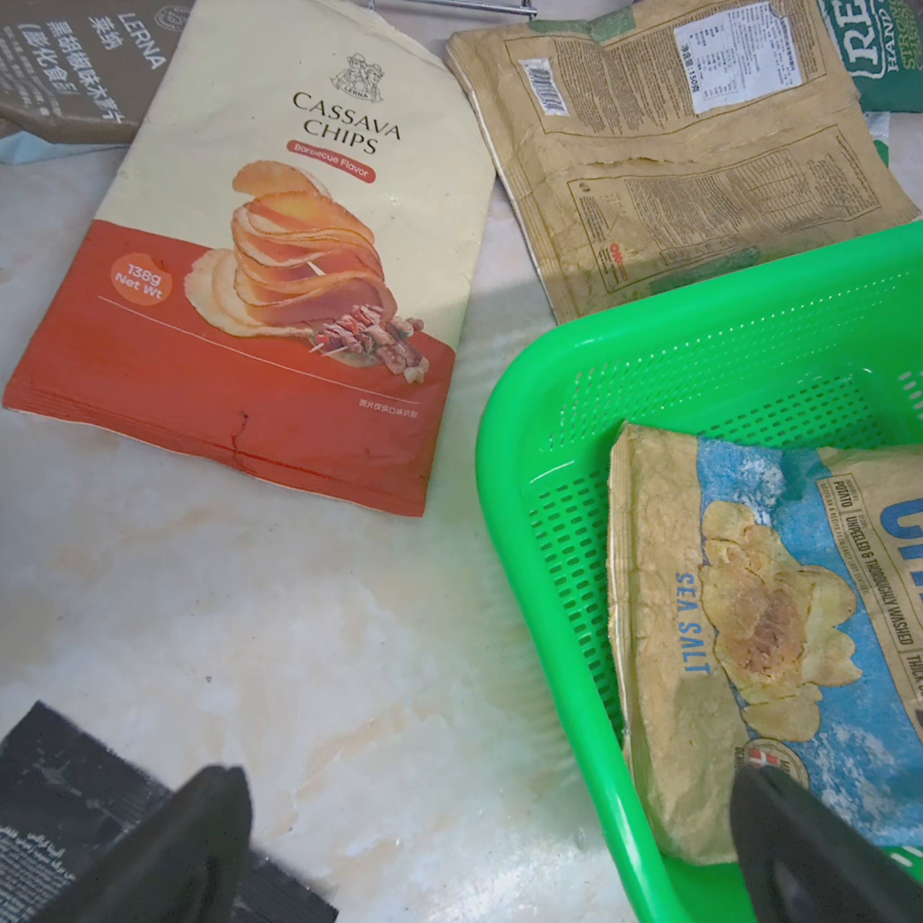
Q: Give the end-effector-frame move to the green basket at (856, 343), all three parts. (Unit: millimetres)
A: Right by 263 mm, then up by 8 mm, then forward by 296 mm
